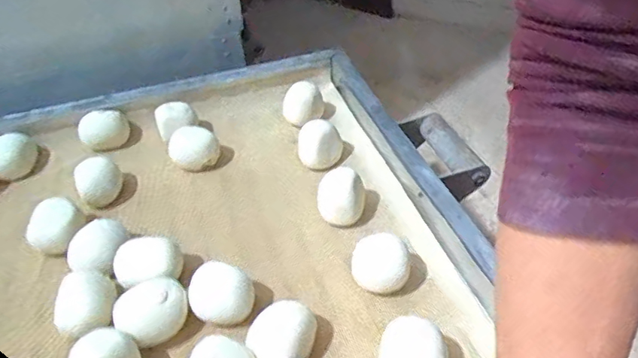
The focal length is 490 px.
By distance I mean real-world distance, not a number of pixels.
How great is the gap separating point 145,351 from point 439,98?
0.952 m

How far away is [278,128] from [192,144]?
0.109 meters

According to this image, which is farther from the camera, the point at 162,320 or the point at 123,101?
the point at 123,101

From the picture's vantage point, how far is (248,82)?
0.644m

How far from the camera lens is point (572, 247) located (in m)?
0.223

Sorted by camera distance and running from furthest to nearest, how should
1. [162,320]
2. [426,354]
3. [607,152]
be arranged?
[162,320] > [426,354] > [607,152]

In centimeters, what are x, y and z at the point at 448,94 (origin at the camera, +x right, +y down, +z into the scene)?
(31.5, -20.5, 119.1)

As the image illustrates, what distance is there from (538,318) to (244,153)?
16.71 inches

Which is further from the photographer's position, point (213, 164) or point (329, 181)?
point (213, 164)

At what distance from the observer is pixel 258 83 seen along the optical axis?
64.8 centimetres

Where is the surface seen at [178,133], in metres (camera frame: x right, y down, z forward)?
(-0.162, -0.053, 0.566)

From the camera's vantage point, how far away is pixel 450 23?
1232 mm

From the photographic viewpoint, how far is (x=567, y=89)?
0.738 ft

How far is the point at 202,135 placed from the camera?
0.573 metres

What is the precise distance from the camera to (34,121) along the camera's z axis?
1.852 ft

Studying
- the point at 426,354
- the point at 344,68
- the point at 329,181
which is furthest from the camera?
the point at 344,68

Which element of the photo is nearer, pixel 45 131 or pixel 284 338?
pixel 284 338

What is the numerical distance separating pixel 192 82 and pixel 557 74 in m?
0.483

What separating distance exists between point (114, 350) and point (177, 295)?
0.209 feet

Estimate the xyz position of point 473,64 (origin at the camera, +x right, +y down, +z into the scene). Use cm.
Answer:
(38.3, -28.4, 121.7)

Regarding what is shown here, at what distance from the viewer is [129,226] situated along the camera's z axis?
1.682ft

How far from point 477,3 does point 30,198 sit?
108.8 centimetres

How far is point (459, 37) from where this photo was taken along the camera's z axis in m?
1.229
